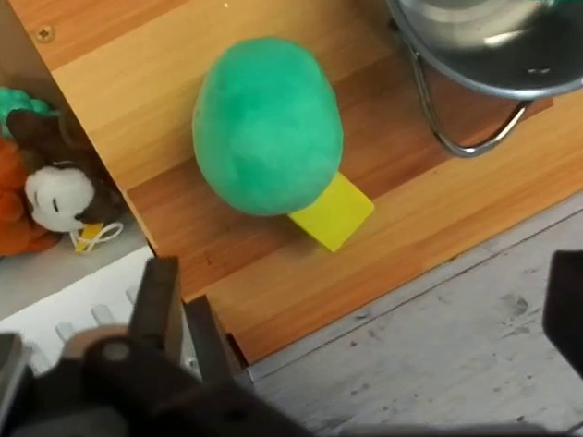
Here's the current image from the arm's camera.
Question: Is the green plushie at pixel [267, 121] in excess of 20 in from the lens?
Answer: no

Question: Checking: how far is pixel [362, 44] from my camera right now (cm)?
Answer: 29.6 cm

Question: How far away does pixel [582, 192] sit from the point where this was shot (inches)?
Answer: 13.4 in

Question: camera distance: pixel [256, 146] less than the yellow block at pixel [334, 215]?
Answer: yes

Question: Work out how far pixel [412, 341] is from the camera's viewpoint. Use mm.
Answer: 299 mm

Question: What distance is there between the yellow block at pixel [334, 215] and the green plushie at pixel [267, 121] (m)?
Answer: 0.069 m

